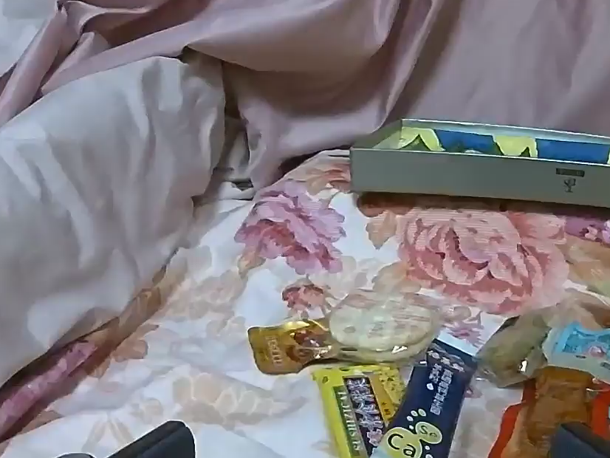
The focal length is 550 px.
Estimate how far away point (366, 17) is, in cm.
57.1
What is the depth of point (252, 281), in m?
0.452
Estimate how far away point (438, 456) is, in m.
0.282
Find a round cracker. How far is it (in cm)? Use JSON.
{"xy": [382, 327], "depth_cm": 36.2}
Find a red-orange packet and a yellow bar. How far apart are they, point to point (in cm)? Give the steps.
Red-orange packet: pixel (536, 449), depth ≈ 28.4 cm
Yellow bar: pixel (356, 419), depth ≈ 31.2 cm
Offset across the image ≈ 10.0 cm
Depth offset = 31.2 - 28.4 = 2.8 cm
Total distance = √(offset across the image² + depth offset²) = √(10.0² + 2.8²) = 10.4 cm
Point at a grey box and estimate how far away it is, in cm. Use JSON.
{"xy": [543, 173], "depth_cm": 41.9}
